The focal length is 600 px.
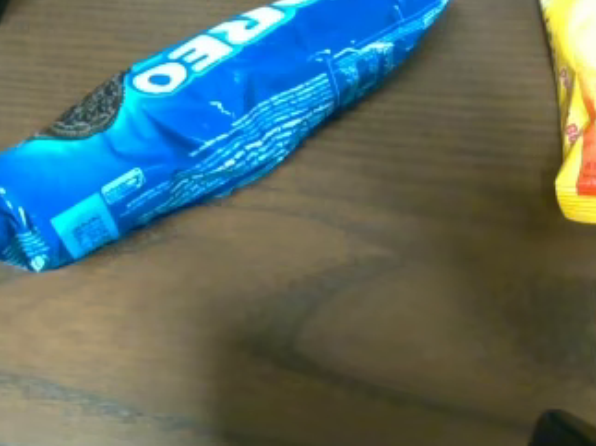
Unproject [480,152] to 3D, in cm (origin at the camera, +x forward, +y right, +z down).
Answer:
(23.2, 6.7, -2.6)

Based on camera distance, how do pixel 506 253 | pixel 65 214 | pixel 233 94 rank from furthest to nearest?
pixel 506 253
pixel 233 94
pixel 65 214

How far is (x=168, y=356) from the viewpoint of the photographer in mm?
194

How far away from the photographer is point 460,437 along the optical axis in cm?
19.0

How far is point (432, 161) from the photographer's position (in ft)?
0.754

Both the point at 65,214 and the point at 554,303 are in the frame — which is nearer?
the point at 65,214

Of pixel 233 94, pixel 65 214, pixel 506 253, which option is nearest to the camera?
pixel 65 214

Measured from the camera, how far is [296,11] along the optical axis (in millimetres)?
205

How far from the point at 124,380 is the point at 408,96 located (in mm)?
150

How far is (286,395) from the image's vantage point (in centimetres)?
19.2

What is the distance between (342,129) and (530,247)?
79mm

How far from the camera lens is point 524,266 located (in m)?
0.214

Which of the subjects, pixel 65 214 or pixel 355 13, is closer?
pixel 65 214

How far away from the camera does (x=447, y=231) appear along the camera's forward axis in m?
0.218

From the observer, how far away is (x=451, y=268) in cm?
21.3

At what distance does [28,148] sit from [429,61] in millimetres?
158

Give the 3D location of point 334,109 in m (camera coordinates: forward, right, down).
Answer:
(0.219, 0.013, -0.041)

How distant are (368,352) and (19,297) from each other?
0.121m

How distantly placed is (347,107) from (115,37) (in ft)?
0.335

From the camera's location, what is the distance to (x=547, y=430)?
3.66 inches

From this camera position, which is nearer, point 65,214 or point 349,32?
point 65,214

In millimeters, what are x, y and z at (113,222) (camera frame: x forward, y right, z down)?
(187, -59, 0)
